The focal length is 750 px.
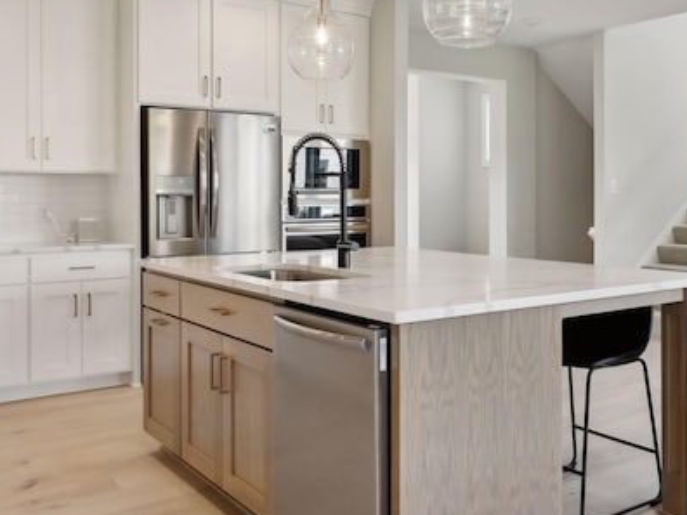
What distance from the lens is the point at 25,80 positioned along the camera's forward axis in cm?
471

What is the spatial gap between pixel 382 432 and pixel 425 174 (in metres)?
8.35

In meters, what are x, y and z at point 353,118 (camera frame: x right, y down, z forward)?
(0.07, -1.03, 5.55)

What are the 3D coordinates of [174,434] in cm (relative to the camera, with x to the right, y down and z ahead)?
(-69, 73, 326)

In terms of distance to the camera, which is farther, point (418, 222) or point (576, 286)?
point (418, 222)

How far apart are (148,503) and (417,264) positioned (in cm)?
137

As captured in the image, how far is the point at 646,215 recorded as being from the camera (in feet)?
22.4

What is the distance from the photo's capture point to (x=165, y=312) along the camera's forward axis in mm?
3272

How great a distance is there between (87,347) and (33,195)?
1.10m

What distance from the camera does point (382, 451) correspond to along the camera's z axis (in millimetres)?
1957

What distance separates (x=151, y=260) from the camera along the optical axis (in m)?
3.41

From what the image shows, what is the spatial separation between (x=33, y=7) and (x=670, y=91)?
5549 mm

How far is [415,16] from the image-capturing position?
19.4ft

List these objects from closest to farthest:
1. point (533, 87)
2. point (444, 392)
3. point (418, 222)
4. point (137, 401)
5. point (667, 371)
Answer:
point (444, 392) → point (667, 371) → point (137, 401) → point (533, 87) → point (418, 222)

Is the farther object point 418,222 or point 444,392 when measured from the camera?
point 418,222

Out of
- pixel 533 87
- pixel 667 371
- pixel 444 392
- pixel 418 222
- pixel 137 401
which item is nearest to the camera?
pixel 444 392

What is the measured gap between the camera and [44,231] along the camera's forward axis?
16.8ft

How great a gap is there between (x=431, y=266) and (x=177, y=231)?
241 cm

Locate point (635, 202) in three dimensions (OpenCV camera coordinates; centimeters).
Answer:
(272, -51, 671)

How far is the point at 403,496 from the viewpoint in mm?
1935

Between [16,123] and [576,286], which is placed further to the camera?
[16,123]

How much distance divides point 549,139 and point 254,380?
220 inches

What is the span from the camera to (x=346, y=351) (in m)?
2.04
